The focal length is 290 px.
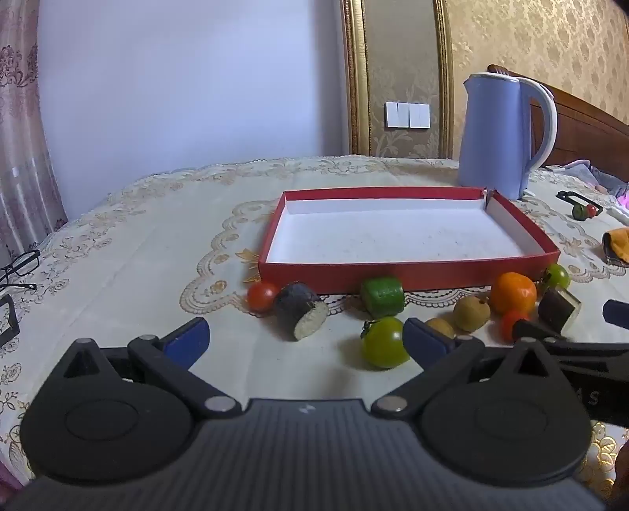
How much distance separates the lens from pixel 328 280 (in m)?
0.249

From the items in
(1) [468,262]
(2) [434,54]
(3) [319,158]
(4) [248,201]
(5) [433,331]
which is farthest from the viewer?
(2) [434,54]

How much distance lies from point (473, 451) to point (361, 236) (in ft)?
1.017

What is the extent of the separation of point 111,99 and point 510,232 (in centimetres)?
123.4

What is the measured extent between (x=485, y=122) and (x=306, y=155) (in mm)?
699

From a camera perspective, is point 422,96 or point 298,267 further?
point 422,96

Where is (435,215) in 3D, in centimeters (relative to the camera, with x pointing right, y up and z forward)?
(18.0, 4.8, 38.3)

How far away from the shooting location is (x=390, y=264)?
0.235 meters

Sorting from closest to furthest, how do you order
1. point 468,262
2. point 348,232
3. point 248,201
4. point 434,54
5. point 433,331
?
point 433,331 → point 468,262 → point 348,232 → point 248,201 → point 434,54

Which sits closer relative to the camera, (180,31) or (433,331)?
(433,331)

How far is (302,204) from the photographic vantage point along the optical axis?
409 millimetres

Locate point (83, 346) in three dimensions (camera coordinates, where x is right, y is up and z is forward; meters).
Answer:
(-0.074, -0.032, 0.073)

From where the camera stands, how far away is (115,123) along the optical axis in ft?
2.797

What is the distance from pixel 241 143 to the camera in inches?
38.46

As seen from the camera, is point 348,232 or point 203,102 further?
point 203,102

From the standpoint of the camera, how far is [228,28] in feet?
2.539

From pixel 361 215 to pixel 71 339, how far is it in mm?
380

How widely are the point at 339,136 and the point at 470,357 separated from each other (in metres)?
1.036

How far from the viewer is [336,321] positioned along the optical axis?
23.1 centimetres

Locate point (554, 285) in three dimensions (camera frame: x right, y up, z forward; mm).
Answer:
(231, -33, 200)

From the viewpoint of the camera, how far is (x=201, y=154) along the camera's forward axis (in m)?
0.972

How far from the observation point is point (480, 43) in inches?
32.39

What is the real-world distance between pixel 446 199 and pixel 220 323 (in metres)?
0.348
